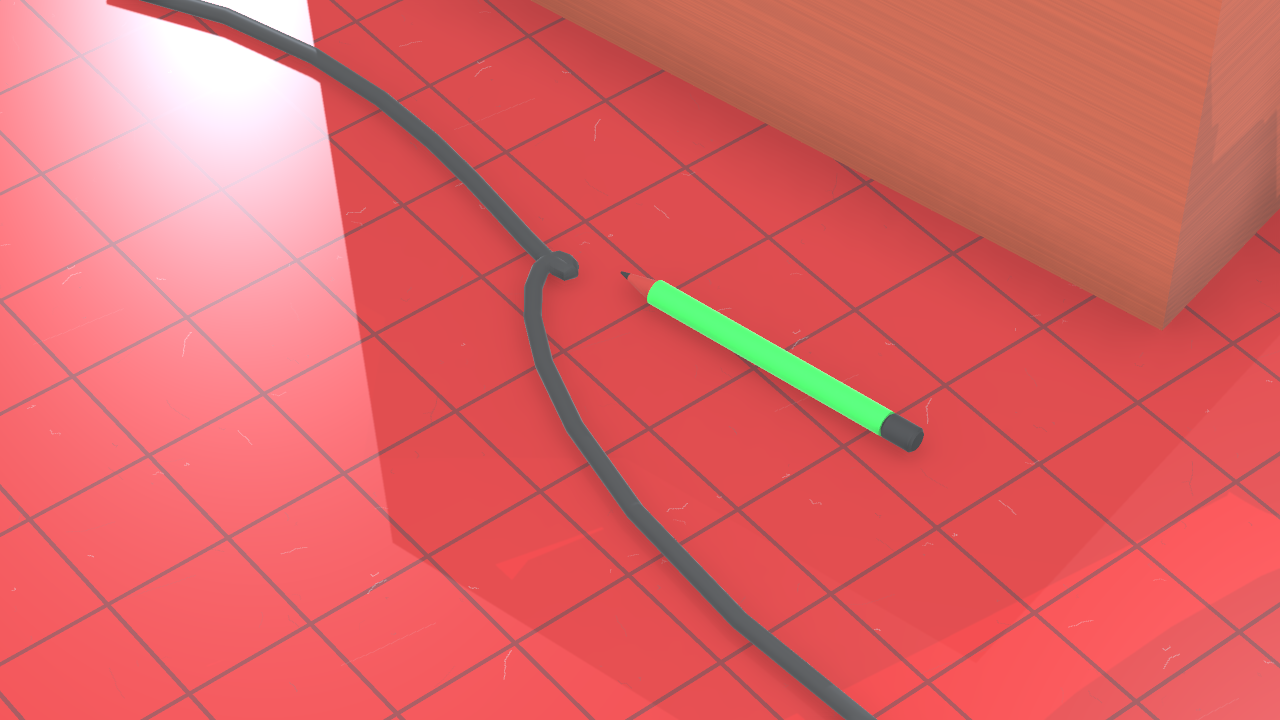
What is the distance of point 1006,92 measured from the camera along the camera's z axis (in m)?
1.183

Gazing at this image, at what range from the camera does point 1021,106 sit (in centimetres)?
118.2

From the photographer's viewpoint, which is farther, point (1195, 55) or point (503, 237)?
point (503, 237)

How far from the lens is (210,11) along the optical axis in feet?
4.267

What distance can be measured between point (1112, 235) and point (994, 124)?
55 mm

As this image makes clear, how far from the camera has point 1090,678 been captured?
109.4 centimetres

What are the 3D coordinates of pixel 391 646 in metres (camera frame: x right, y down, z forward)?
(-0.078, 0.089, 1.096)

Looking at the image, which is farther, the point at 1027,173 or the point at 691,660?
the point at 1027,173

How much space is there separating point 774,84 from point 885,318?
10.6 centimetres

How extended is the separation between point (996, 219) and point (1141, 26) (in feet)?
0.389

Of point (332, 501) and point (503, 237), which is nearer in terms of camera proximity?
point (332, 501)

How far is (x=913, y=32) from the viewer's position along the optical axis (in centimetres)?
119.5

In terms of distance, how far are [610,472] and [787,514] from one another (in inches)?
2.32

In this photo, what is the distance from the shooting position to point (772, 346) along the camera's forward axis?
1.180 m

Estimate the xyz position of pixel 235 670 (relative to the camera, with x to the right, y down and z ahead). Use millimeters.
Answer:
(-125, 96, 1088)

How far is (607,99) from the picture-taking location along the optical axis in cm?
127.9

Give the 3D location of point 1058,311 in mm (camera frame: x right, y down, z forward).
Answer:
(144, -17, 1207)

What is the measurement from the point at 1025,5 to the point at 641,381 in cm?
17.8

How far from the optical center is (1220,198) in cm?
118.7

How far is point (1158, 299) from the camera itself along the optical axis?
1194mm

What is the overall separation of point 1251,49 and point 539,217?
0.257 metres
